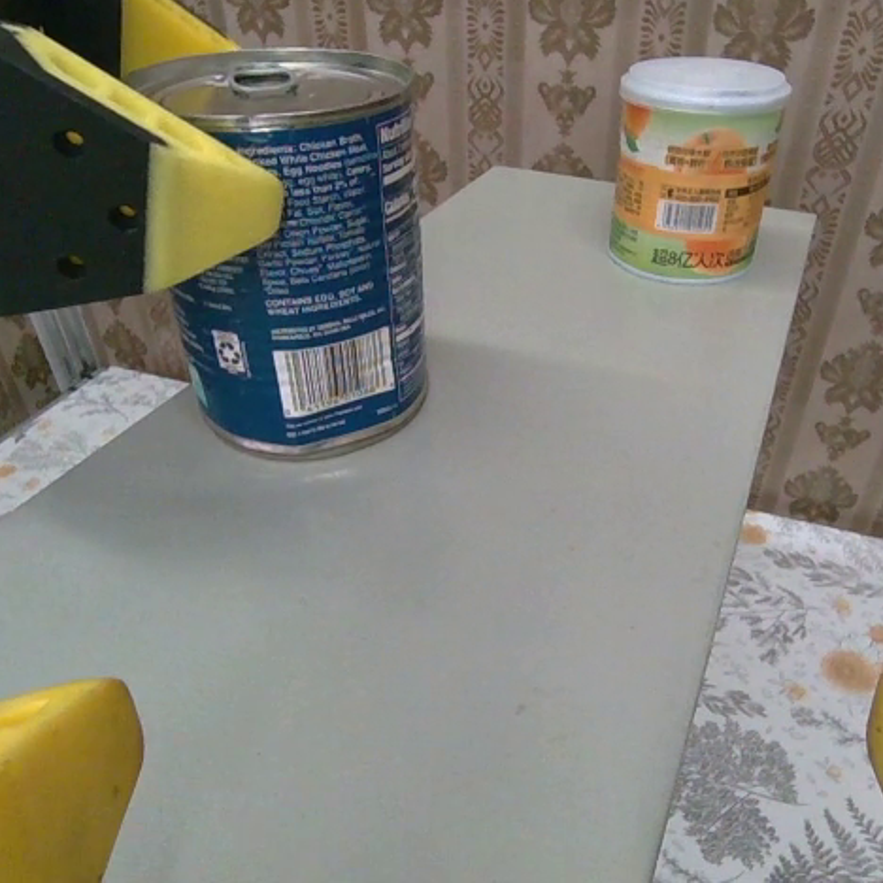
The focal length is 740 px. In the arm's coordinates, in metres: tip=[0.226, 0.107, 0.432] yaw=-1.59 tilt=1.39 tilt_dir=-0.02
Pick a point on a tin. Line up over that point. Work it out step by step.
Tin: pixel (304, 327)
Going straight down, the gripper lands: below the image
Error right in the image ≈ -0.057 m
Error up in the image ≈ 0.141 m
Image right, in the arm's axes = (cos(yaw), sin(yaw)) = (cos(-1.59), sin(-1.59)) = (-0.019, -1.000)
Image up, in the arm's axes = (-sin(yaw), cos(yaw)) = (1.000, -0.019)
Move = error right * image right + error up * image up = -0.057 * (-0.019, -1.000) + 0.141 * (1.000, -0.019) = (0.142, 0.054) m
New position = tip + move = (0.226, 0.107) + (0.142, 0.054) = (0.368, 0.161) m
Distance to move = sqrt(0.142^2 + 0.054^2) = 0.152 m
Lined up to begin with (within 0.02 m)? 0.152 >= 0.02, so no
